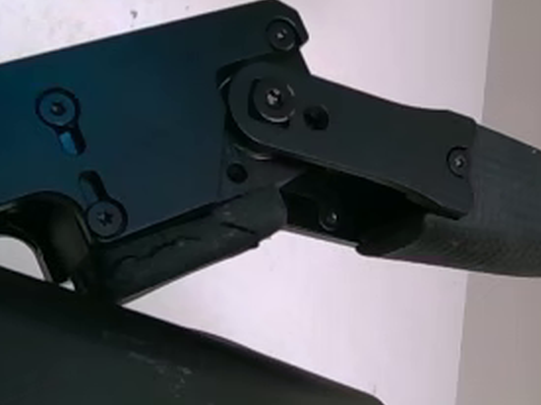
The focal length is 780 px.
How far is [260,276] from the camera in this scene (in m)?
0.391

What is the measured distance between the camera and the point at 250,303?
384 millimetres

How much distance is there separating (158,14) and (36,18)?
0.065 metres

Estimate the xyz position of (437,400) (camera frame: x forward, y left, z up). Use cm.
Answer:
(63.4, -14.0, -16.5)

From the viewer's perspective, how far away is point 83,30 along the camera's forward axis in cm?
27.6

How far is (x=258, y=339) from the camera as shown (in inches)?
15.32

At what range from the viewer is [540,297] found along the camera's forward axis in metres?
0.697

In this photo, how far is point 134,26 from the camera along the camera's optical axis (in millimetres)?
300

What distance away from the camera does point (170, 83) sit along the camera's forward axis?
0.086 meters

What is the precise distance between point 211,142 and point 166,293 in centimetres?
24.3

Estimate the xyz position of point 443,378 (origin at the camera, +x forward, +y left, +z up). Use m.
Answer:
(0.646, -0.147, -0.149)

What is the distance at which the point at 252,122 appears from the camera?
0.287 feet

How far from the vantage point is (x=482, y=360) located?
0.688 m

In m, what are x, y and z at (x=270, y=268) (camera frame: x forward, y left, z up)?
(0.400, -0.001, -0.034)
